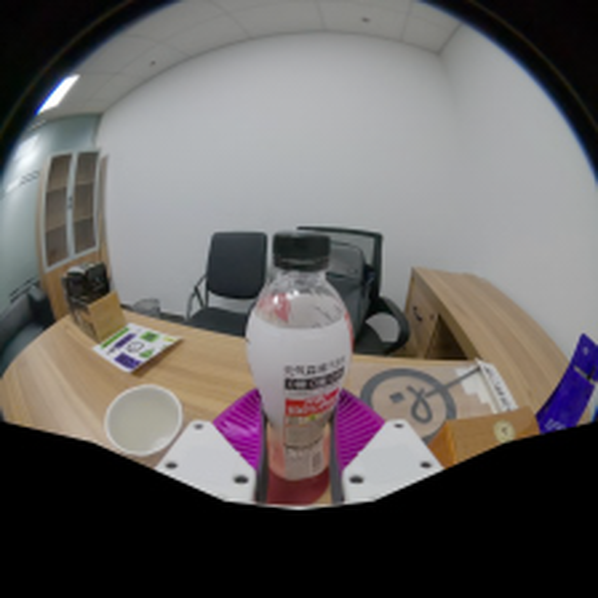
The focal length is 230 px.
Input: Camera-to-surface at (449,233) range in metres?
Output: 1.235 meters
Input: Need depth of the surface at (150,254) from the camera. (in metres)
Output: 1.707 meters
Input: Which of these two is further from the camera: the surface at (385,473), the surface at (463,201)?
Output: the surface at (463,201)
Input: Depth check: which is nearer the camera, the surface at (367,257) or the surface at (257,153)?
Output: the surface at (367,257)
Input: What distance separates the surface at (124,345) from the camera in metres?
Output: 0.382 meters
